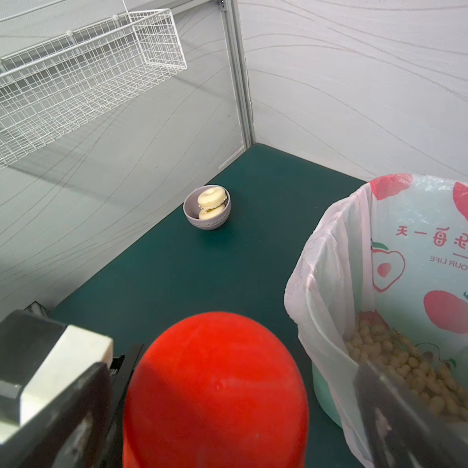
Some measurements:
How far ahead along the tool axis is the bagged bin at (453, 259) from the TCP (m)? 0.181
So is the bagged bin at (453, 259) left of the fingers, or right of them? right
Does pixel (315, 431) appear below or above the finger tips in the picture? below
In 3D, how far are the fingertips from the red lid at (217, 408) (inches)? 0.4
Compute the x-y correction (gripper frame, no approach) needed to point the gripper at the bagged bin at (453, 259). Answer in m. right by 0.241; down by 0.068
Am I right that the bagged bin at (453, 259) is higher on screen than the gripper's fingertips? yes
